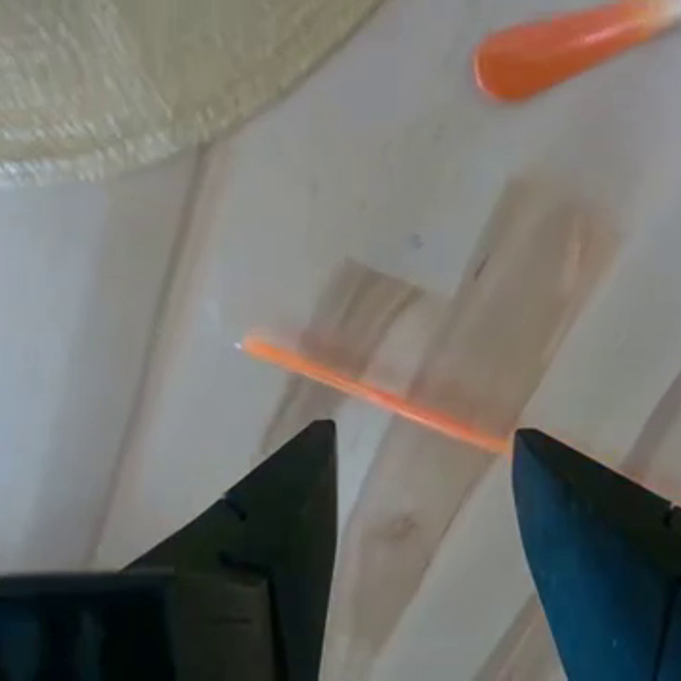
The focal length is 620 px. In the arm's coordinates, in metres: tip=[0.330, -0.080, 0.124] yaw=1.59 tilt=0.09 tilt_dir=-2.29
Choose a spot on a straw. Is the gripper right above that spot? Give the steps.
Straw: at (371, 396)
Spot straight below the gripper: (426, 308)
Error right in the picture ≈ -0.020 m
Error up in the picture ≈ -0.036 m
Picture right, in the arm's axes = (cos(yaw), sin(yaw)) = (cos(1.59), sin(1.59)) = (-0.019, 1.000)
Picture up, in the arm's axes = (-sin(yaw), cos(yaw)) = (-1.000, -0.019)
Move = error right * picture right + error up * picture up = -0.020 * (-0.019, 1.000) + (-0.036) * (-1.000, -0.019) = (0.036, -0.019) m
New position = tip + move = (0.330, -0.080) + (0.036, -0.019) = (0.366, -0.099) m
Length of the move = sqrt(0.036^2 + (-0.019)^2) = 0.041 m
Lined up (within 0.02 m)? 0.041 >= 0.02, so no
